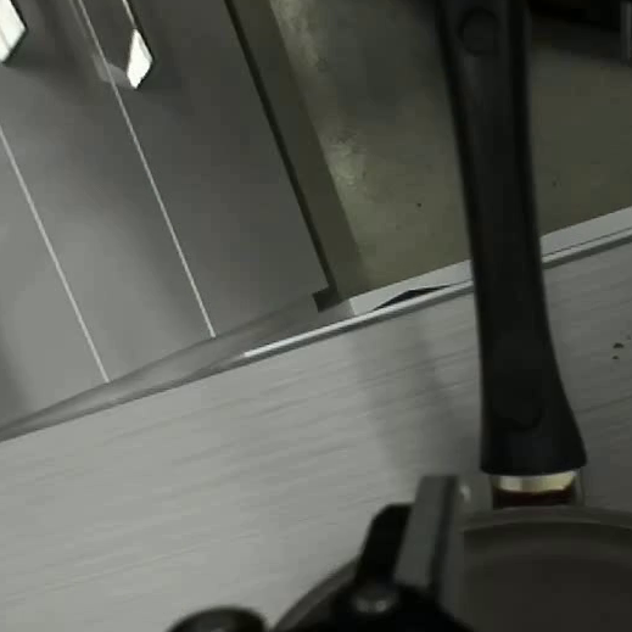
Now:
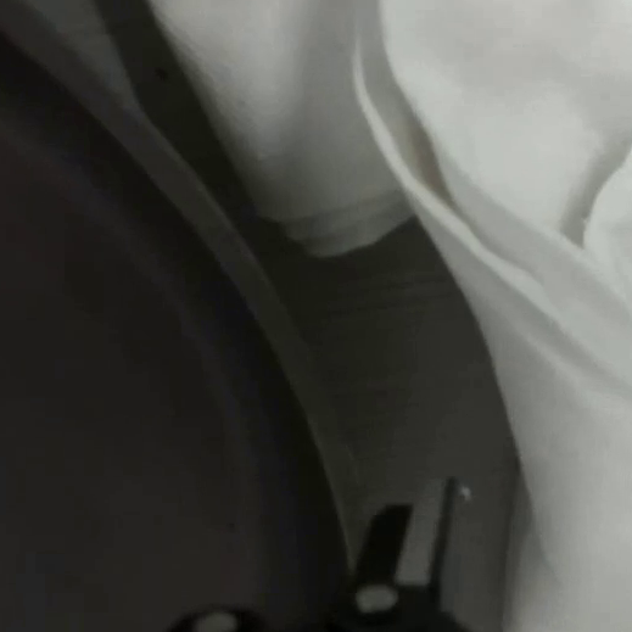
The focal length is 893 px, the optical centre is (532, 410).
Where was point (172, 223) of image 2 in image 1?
out of view
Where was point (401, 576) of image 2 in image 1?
on the gripper
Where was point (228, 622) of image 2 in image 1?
on the gripper
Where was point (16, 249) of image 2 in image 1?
out of view
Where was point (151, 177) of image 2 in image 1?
out of view
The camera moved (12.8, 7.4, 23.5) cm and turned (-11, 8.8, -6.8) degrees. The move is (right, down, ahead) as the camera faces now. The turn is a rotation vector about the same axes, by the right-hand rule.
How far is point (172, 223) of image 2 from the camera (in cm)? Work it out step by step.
In image 1: out of view, so can't triangulate
Estimated depth: about 20.1 cm
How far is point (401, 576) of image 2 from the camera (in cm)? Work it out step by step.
In image 1: it moves with the camera, so can't triangulate
Estimated depth: about 12.5 cm
